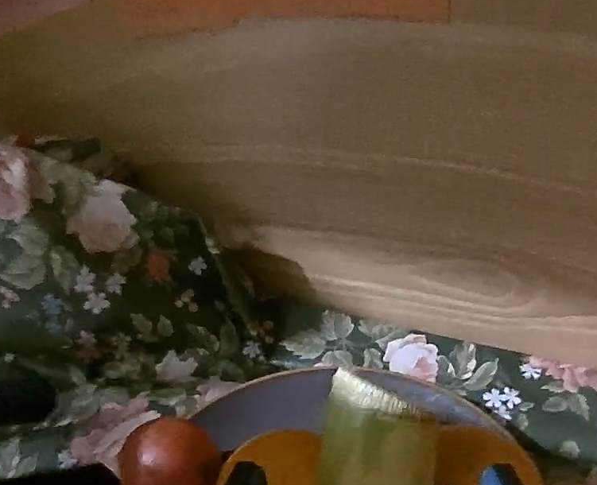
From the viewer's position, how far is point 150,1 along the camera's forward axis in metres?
0.281

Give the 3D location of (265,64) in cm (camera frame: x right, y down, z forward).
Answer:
(-2.1, -10.4, 27.3)

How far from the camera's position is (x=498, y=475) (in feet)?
0.318

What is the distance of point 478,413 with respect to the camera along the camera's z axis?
22.1 centimetres

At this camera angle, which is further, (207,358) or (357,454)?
(207,358)

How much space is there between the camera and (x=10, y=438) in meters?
0.255

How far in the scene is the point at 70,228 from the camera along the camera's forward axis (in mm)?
276

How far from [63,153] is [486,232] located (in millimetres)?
292

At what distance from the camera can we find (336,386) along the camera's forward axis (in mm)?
139

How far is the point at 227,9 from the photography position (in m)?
0.265

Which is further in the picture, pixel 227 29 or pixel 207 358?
pixel 207 358

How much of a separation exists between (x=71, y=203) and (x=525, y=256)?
268 mm

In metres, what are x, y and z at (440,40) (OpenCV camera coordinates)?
(0.066, -0.105, 0.227)

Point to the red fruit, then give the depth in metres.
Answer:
(167, 474), 0.178 metres

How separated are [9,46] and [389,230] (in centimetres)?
35.5

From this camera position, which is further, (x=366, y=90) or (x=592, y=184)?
(x=366, y=90)

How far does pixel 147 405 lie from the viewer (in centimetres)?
26.5

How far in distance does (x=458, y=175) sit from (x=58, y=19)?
30.7 centimetres
